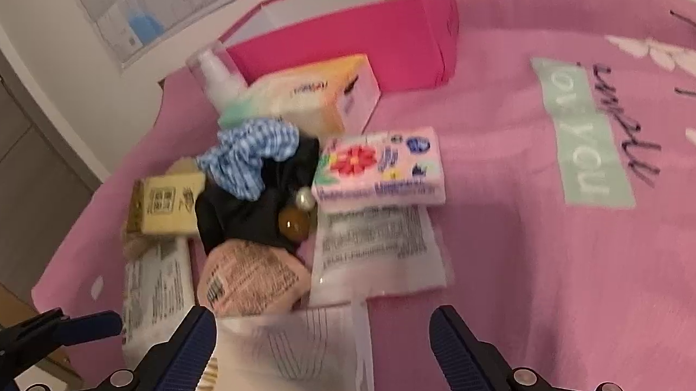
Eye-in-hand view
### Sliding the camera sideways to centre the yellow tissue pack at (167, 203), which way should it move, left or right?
left

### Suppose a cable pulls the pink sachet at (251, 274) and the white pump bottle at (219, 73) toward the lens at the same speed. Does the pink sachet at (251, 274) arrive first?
yes

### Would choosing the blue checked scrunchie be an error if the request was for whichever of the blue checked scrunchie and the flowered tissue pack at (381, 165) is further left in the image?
no

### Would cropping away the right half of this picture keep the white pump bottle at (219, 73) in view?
yes

